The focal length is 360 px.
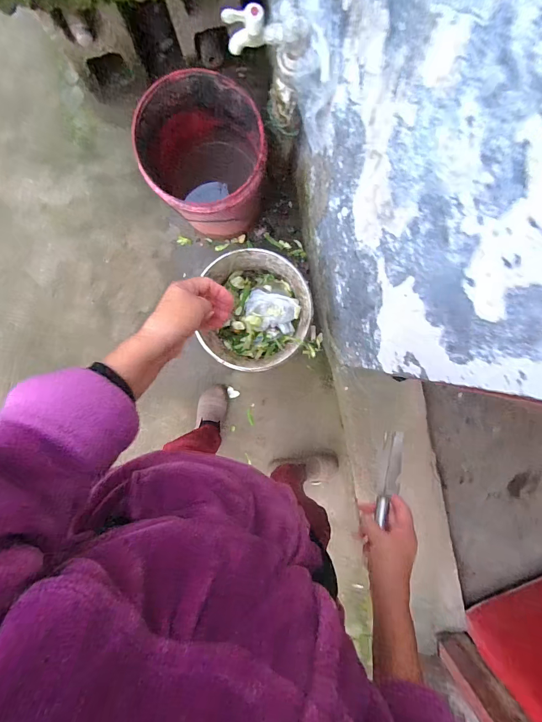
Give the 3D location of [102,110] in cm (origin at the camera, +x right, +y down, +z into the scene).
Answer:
(-54.0, -80.6, 114.5)

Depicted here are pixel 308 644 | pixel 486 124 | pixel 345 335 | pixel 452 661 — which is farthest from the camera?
pixel 452 661

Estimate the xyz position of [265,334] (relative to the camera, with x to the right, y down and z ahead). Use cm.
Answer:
(-1.6, -8.3, 109.9)

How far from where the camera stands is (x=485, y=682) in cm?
94.9

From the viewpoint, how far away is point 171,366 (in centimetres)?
124.1

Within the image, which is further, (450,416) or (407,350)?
(450,416)

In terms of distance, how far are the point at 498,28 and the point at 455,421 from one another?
1.09 metres

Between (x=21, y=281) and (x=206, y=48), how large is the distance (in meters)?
0.93

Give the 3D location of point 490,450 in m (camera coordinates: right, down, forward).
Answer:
(0.729, 0.295, 1.182)

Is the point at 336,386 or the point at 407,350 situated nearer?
the point at 407,350

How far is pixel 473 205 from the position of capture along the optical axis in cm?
36.5

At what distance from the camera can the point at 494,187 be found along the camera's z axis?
1.100 ft

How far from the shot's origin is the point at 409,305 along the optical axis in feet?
1.79

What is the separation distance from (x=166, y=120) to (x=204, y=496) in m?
0.92

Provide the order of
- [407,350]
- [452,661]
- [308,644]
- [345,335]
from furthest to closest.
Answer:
[452,661] > [345,335] > [407,350] > [308,644]

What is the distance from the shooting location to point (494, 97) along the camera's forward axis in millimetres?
313

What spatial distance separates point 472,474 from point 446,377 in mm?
869

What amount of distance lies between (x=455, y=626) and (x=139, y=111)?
1.69 m

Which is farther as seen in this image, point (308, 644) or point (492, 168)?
point (492, 168)

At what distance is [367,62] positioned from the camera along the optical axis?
524 mm

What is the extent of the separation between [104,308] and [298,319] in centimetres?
65.6

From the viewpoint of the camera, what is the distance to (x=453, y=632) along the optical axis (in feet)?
3.66

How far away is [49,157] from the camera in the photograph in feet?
3.80
